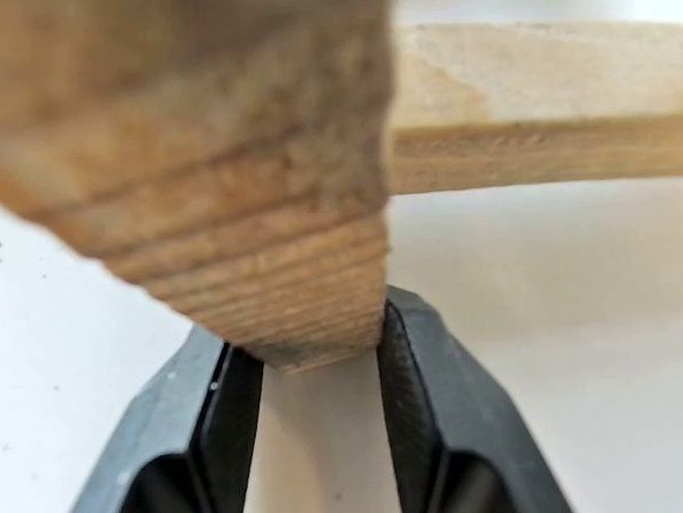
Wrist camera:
**Question:** Compare point (230, 191) with point (543, 151): which one is closer to the camera?
**Answer:** point (230, 191)

**Question:** Let me check the distance from point (441, 111) to point (436, 131). Report lengths in cm. Leave out the unit.
**Answer:** 0.5

**Question:** Point (340, 125): more than 8 centimeters from the lens or not? True or false?
**Answer:** False.

